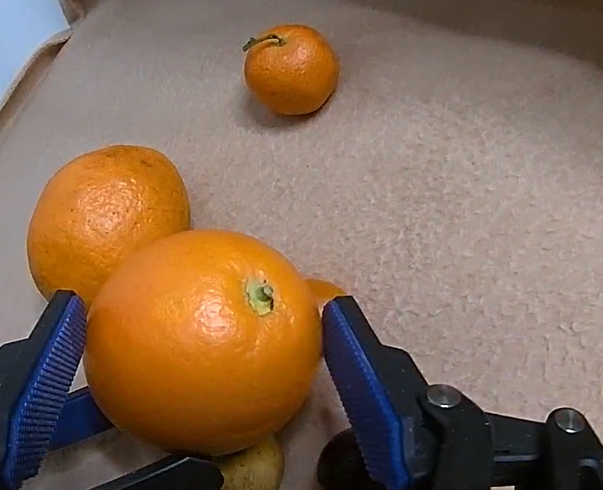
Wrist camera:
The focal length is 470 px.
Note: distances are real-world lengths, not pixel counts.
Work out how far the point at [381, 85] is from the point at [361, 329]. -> 10.6 centimetres.
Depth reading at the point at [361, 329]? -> 10.5 centimetres.
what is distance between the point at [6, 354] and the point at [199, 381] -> 4.2 centimetres.
